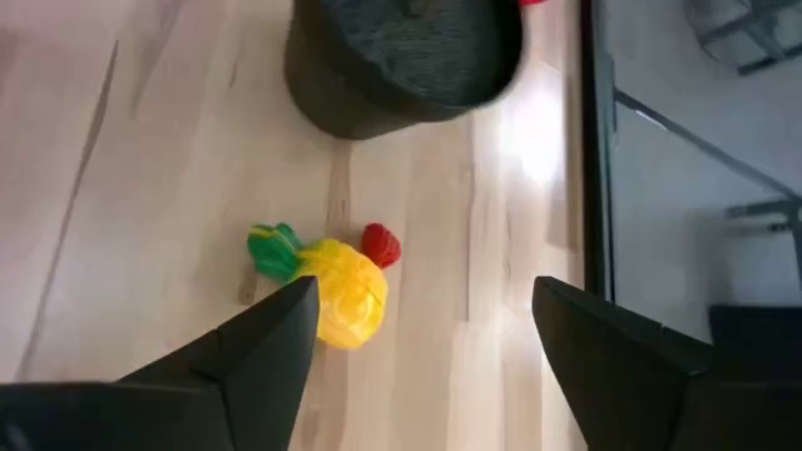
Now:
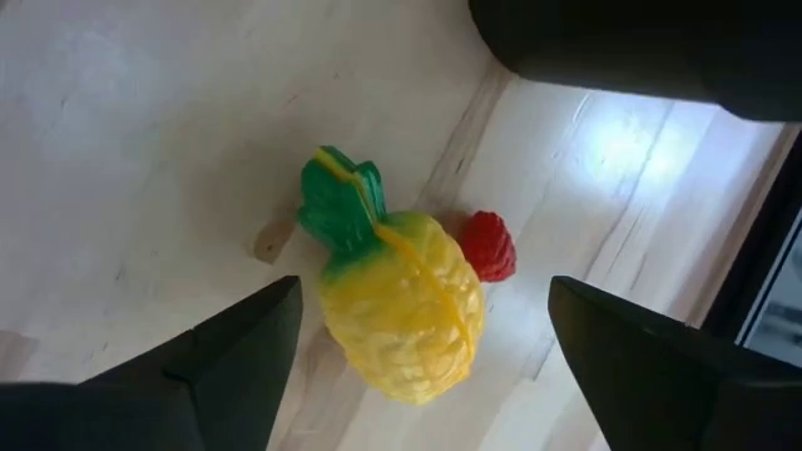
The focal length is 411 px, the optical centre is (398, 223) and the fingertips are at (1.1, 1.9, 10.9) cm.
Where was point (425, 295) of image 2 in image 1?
[333, 276]
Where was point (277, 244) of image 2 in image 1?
[251, 292]
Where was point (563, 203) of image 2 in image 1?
[425, 199]
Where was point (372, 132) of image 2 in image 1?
[279, 206]
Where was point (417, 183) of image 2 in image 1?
[320, 223]
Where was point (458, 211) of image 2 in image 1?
[354, 230]
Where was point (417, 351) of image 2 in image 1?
[342, 307]
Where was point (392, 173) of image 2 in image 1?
[302, 223]
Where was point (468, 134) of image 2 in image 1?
[339, 185]
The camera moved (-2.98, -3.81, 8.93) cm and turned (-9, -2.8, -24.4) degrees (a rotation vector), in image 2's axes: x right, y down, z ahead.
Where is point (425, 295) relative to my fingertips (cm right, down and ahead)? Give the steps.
Match in image 1: (333, 276)
Lens distortion: small
Corrected for the turn = (333, 276) rotated by (9, 2.8, 24.4) degrees = (351, 186)
Disparity in y = 186 - 295 = -109 px
Pixels from centre = 186 - 223 = -37 px
Depth = (focal length * move down - pixels from centre * move ahead) / disparity = (411 * (-3.81) - (-37) * 8.93) / (-109) = (-1565.91 - (-330.41)) / (-109) = -1235.5 / (-109) = 11.3 cm
Right of the camera = (x - centre x) * depth / focal length = (425 - 398) * 11.3 / 411 = 0.7 cm
Down from the camera = (y - centre y) * depth / focal length = (295 - 223) * 11.3 / 411 = 2.0 cm
From the fingertips = (right, down, depth) - fingertips = (0.7, 2.0, 11.3) - (1.1, 1.9, 10.9) = (-0.4, 0.1, 0.4) cm
Between the fingers? yes
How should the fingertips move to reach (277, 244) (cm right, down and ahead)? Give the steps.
Match in image 1: (251, 292)
Lens distortion: small
Corrected for the turn = (251, 292) rotated by (9, 2.8, 24.4) degrees = (271, 167)
Disparity in y = 167 - 244 = -77 px
Pixels from centre = 167 - 223 = -56 px
Depth = (focal length * move down - pixels from centre * move ahead) / disparity = (411 * (-3.81) - (-56) * 8.93) / (-77) = (-1565.91 - (-500.08)) / (-77) = -1065.83 / (-77) = 13.8 cm
Right of the camera = (x - centre x) * depth / focal length = (277 - 398) * 13.8 / 411 = -4.1 cm
Down from the camera = (y - centre y) * depth / focal length = (244 - 223) * 13.8 / 411 = 0.7 cm
From the fingertips = (right, down, depth) - fingertips = (-4.1, 0.7, 13.8) - (1.1, 1.9, 10.9) = (-5.2, -1.2, 2.9) cm
Between the fingers? no
